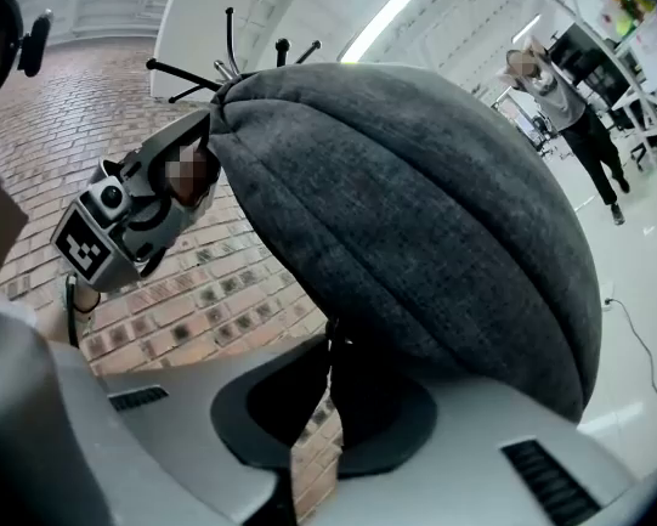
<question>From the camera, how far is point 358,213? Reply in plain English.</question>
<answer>The distance between the lens and point 358,213 is 6.8cm.</answer>
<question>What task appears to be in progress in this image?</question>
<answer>A soft, padded item appears to be being grasped or handled with grippers.</answer>
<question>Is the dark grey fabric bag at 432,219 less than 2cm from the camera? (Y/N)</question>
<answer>N</answer>
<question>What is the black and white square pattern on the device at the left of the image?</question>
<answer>It appears to be a printed visual marker, similar to those used for tracking.</answer>
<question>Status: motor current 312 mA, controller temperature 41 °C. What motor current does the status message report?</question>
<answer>The motor current is 312 mA.</answer>
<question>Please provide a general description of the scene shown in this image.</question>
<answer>A large, rounded, dark grey fabric object with curved seams fills the centre of a wide-angle view, with pale gripper parts along the lower edge. Behind it are a brick-patterned floor on the left and a glossy pale floor on the right, in a brightly lit indoor space. A person in dark trousers stands in the background at the upper right, and a handheld device with a black and white square marker is visible at the left.</answer>
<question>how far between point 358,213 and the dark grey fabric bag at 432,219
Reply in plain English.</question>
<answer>The actual distance between point 358,213 and the dark grey fabric bag at 432,219 is close to 2.7cm.</answer>
